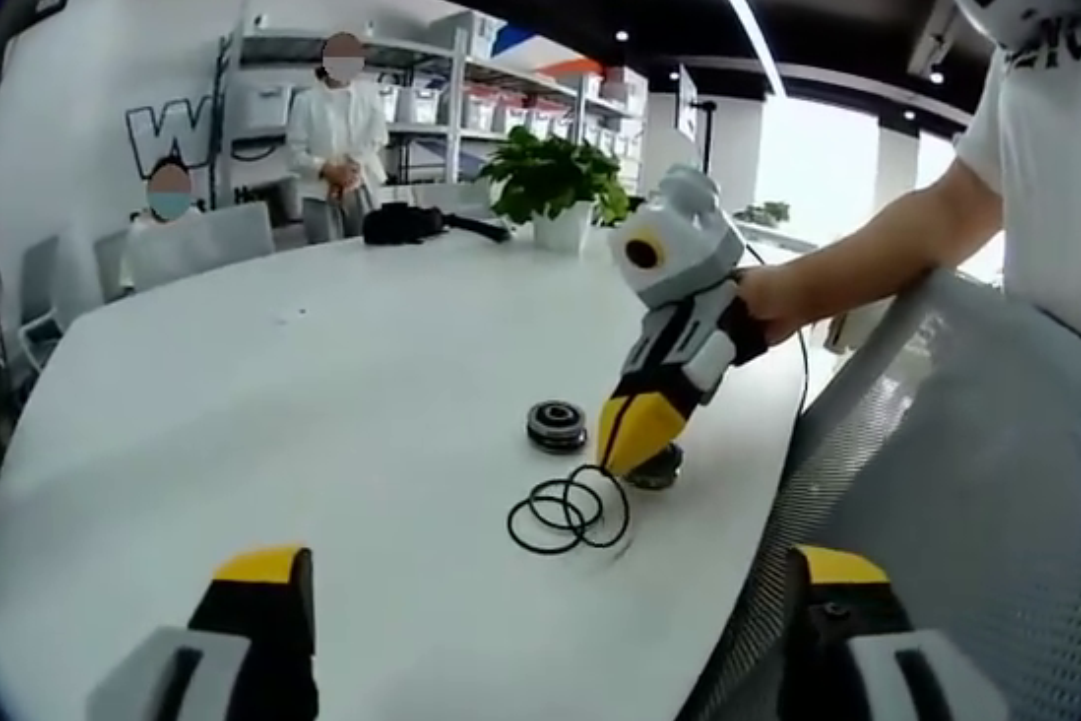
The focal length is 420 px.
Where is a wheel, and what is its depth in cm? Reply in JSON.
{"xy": [556, 422], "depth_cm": 28.9}
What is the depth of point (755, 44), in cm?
277.0
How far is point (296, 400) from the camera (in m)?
0.313
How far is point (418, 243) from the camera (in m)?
0.990
